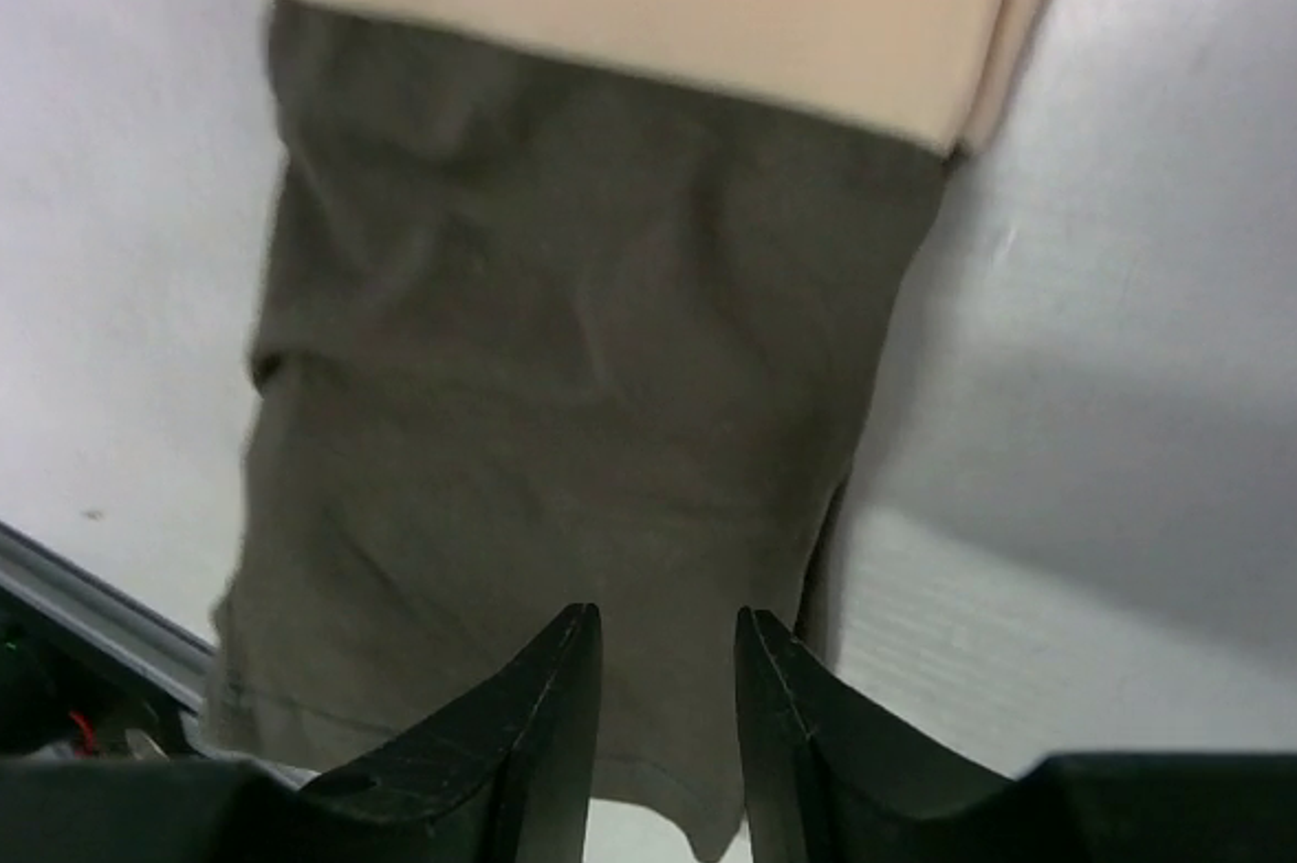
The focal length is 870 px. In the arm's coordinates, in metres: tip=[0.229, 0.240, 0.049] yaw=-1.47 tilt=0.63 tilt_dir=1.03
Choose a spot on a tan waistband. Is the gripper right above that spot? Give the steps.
Tan waistband: at (910, 58)
Going straight down, the gripper lands at: (754, 510)
Gap right in the picture ≈ 0.019 m
Gap up in the picture ≈ 0.084 m
Picture right, in the arm's axes = (cos(yaw), sin(yaw)) = (cos(-1.47), sin(-1.47)) = (0.101, -0.995)
Picture up, in the arm's axes = (-sin(yaw), cos(yaw)) = (0.995, 0.101)
Move = gap right · picture right + gap up · picture up = 0.019 · (0.101, -0.995) + 0.084 · (0.995, 0.101) = (0.085, -0.010) m
Target = tip + move = (0.229, 0.240) + (0.085, -0.010) = (0.314, 0.230) m
Length of the move = √(0.085² + (-0.010)²) = 0.086 m
Lined up (within 0.02 m)? 0.086 ≥ 0.02, so no
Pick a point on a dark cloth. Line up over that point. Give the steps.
Dark cloth: at (578, 300)
Going straight down, the gripper lands at: (754, 510)
Gap right in the picture ≈ -0.040 m
Gap up in the picture ≈ 0.038 m
Picture right, in the arm's axes = (cos(yaw), sin(yaw)) = (cos(-1.47), sin(-1.47)) = (0.101, -0.995)
Picture up, in the arm's axes = (-sin(yaw), cos(yaw)) = (0.995, 0.101)
Move = gap right · picture right + gap up · picture up = -0.040 · (0.101, -0.995) + 0.038 · (0.995, 0.101) = (0.034, 0.044) m
Target = tip + move = (0.229, 0.240) + (0.034, 0.044) = (0.263, 0.284) m
Length of the move = √(0.034² + 0.044²) = 0.056 m
Lined up before moving (within 0.02 m)? 0.056 ≥ 0.02, so no
